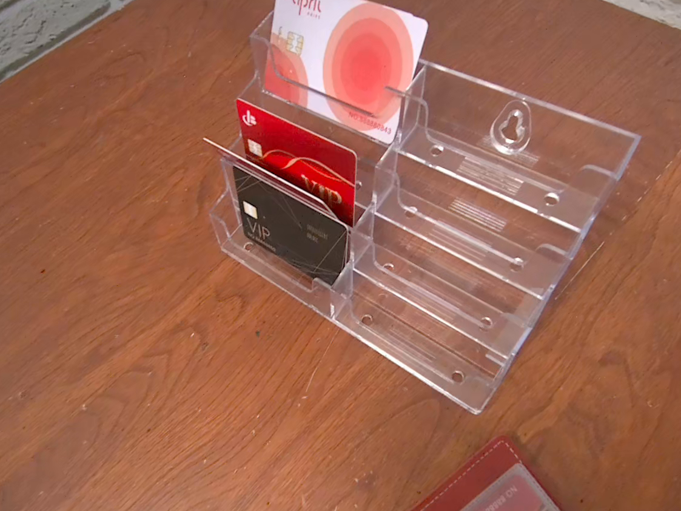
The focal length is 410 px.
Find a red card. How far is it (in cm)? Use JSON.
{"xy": [310, 160], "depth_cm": 23.5}
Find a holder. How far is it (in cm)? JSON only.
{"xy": [467, 279], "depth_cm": 25.8}
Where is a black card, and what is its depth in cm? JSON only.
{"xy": [305, 236], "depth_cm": 24.8}
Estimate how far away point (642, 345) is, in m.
0.232
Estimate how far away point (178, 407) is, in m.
0.246
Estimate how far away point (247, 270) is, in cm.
28.3
